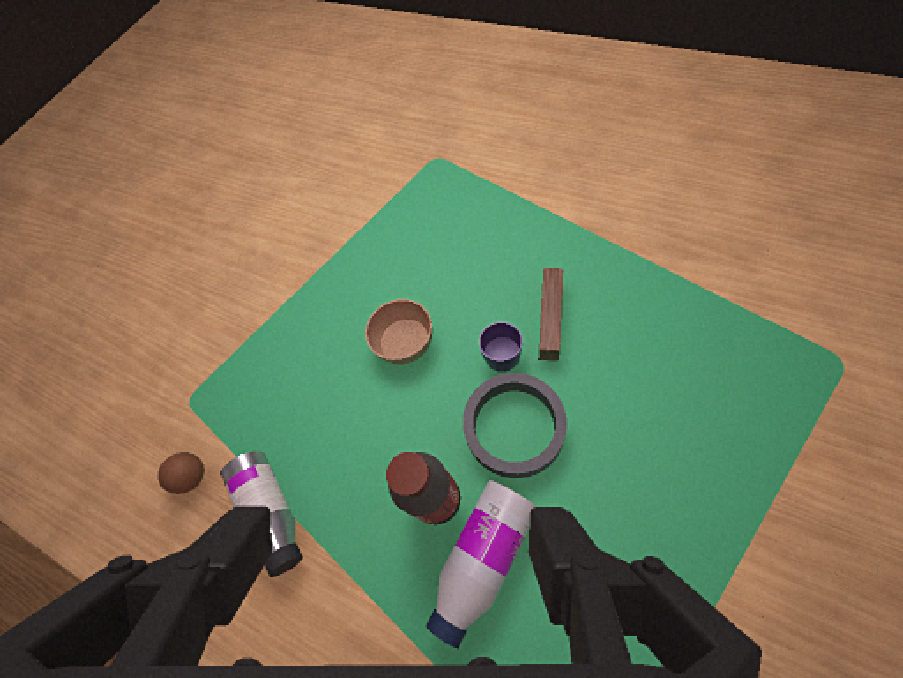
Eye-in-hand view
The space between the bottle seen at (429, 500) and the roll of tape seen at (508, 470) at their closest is 0.028 metres.
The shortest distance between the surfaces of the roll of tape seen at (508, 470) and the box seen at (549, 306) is 0.028 metres.
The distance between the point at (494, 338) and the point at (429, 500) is 0.200 metres.
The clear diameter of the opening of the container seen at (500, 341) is 0.040 metres.
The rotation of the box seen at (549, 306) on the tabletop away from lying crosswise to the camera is 82°.
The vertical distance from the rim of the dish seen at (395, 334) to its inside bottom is 0.028 metres.
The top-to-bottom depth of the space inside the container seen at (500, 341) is 0.028 metres.
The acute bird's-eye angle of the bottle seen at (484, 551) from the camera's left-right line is 60°.
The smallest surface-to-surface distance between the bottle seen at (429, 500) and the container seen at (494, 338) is 0.113 metres.
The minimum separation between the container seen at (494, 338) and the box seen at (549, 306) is 0.016 metres.
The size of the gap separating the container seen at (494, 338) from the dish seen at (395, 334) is 0.051 metres.
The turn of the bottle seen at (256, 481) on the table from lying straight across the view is 57°.
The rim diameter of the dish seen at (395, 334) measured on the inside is 0.067 metres.
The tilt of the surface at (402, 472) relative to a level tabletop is 0°.
